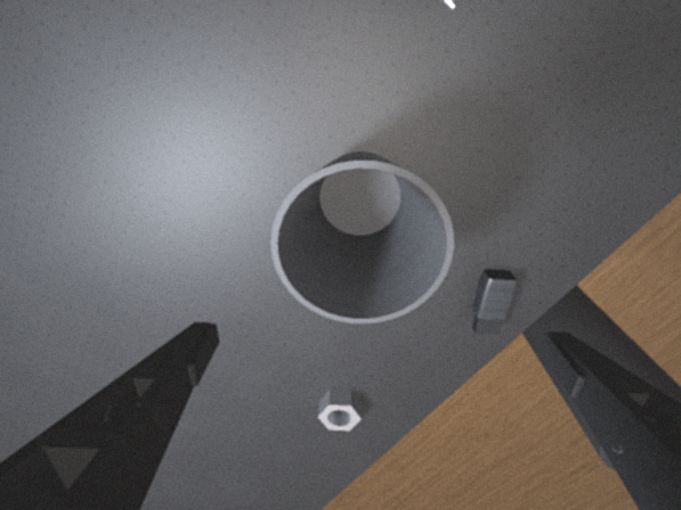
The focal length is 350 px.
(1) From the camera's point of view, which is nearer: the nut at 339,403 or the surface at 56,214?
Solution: the surface at 56,214
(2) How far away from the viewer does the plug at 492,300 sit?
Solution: 9.3 inches
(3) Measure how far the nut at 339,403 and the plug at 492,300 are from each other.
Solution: 5.9 inches
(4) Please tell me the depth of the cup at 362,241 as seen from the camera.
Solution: 8.8 inches
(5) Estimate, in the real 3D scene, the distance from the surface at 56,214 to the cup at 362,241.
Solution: 8.2 inches
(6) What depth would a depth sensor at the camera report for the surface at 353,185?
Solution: 8.4 inches
